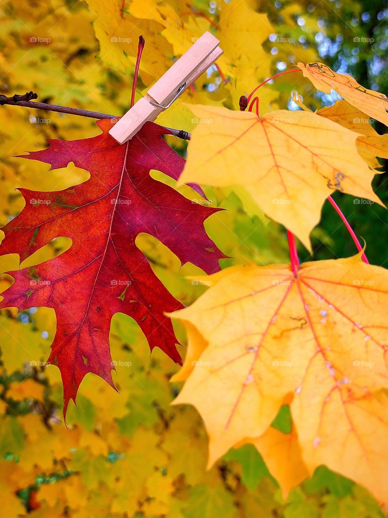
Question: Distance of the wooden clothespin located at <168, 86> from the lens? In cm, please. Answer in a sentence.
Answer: In camera coordinates, the wooden clothespin located at <168, 86> has a depth of 29.1 centimetres.

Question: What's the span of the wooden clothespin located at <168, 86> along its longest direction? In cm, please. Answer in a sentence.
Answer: At full length, the wooden clothespin located at <168, 86> measures close to 7.3 centimetres.

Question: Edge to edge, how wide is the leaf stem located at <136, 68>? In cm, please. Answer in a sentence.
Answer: The leaf stem located at <136, 68> is approximately 0.2 centimetres in width.

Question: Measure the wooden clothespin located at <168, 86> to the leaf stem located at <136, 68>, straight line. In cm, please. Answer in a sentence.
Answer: Taking depth into account, the wooden clothespin located at <168, 86> and the leaf stem located at <136, 68> are 6.5 centimetres apart.

